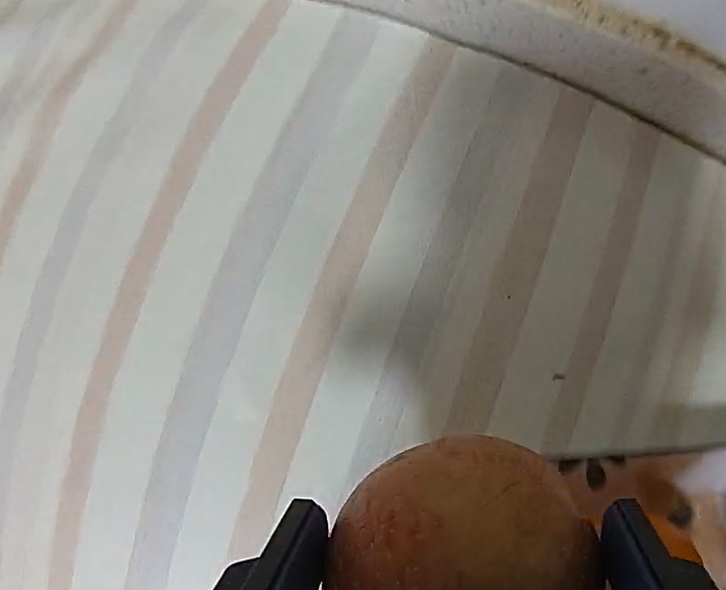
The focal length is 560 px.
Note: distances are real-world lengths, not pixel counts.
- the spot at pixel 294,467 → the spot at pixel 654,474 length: 135 mm.
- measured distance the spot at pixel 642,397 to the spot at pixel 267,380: 150 mm.
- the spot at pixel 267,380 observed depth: 206 mm.
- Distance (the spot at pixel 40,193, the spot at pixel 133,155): 50 mm.
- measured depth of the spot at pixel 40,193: 221 mm.
